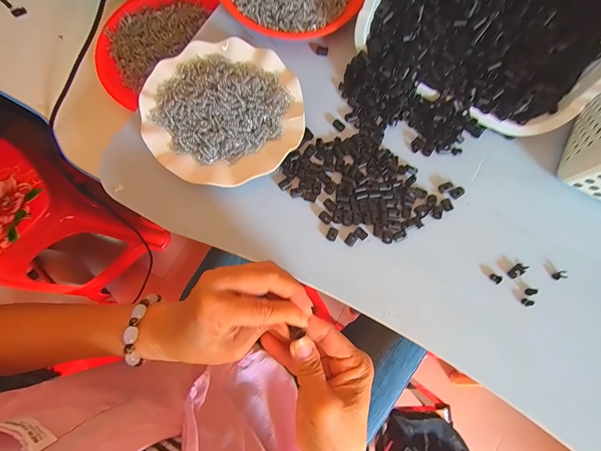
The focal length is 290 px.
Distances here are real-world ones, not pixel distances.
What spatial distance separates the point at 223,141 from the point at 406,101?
0.741 feet

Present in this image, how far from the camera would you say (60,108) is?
0.41 metres

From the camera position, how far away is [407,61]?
338 millimetres

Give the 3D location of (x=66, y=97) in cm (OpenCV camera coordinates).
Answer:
(-32.7, -17.9, 40.4)

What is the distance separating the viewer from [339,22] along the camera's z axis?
0.37m

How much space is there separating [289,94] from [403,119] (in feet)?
0.47

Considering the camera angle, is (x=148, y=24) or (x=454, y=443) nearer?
(x=148, y=24)

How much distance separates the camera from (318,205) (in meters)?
0.34

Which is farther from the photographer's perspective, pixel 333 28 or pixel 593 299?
pixel 593 299

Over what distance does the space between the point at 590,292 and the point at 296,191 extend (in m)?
0.47

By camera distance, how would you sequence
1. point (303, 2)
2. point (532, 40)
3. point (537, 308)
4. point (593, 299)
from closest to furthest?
point (532, 40)
point (303, 2)
point (593, 299)
point (537, 308)

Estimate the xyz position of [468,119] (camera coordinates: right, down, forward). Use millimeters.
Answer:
(201, -127, 346)

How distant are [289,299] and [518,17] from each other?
0.36 metres

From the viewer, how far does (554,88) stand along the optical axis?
30.8cm

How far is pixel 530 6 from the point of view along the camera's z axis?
0.29 meters

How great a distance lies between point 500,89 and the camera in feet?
1.06

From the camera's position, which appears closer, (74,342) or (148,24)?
(74,342)

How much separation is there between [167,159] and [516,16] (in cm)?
39.3

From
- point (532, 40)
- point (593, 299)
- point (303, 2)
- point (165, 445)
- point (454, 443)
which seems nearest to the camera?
point (165, 445)

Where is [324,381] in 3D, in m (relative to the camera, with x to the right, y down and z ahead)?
(0.018, 0.121, 0.224)

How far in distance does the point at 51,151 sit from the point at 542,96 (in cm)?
88.4

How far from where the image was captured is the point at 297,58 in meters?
0.38

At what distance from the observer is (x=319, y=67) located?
1.244 feet
